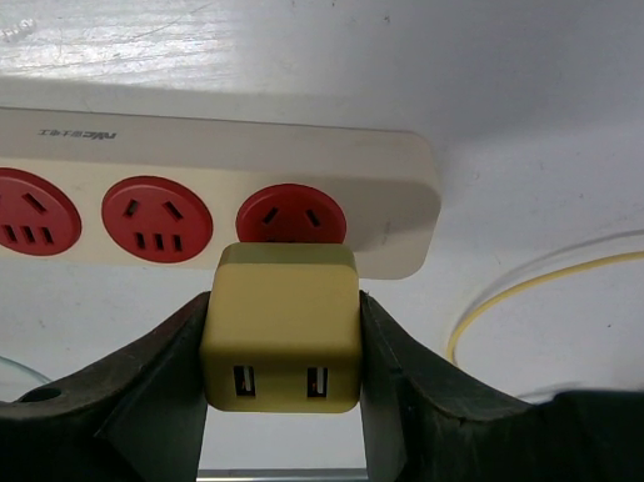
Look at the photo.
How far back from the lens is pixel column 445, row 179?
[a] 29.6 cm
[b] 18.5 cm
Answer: b
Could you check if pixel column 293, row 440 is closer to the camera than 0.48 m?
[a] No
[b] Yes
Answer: b
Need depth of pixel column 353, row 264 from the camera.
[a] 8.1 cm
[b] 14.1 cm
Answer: b
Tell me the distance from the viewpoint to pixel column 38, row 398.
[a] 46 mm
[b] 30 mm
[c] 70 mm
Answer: c
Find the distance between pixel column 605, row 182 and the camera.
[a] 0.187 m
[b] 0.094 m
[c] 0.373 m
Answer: a
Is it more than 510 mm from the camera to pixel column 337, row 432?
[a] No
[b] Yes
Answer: a
